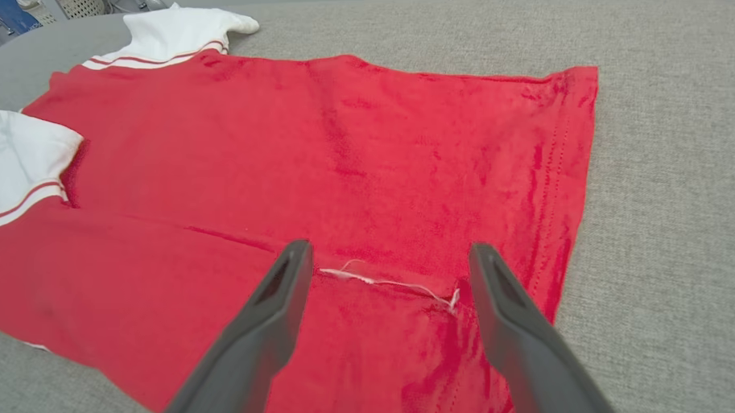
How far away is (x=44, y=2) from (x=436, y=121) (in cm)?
139.8

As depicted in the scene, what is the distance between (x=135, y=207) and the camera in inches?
9.88

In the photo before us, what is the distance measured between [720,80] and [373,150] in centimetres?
19.5

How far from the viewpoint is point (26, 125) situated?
0.987ft

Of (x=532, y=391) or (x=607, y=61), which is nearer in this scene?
(x=532, y=391)

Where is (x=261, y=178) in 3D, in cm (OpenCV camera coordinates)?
(-6.4, -1.7, 23.9)

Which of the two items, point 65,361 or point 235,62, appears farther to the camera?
point 235,62

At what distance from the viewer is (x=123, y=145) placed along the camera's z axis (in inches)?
11.46

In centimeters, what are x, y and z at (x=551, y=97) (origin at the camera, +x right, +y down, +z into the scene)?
(10.2, -6.0, 21.8)

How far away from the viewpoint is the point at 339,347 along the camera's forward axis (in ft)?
0.562

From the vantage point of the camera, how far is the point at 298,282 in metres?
0.092

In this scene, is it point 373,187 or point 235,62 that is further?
point 235,62

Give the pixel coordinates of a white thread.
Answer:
(386, 281)

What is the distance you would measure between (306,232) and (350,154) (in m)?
0.053

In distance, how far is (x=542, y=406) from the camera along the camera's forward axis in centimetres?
6.4

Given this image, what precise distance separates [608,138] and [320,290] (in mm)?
165

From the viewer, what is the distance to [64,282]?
0.745 ft

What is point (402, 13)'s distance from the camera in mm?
319
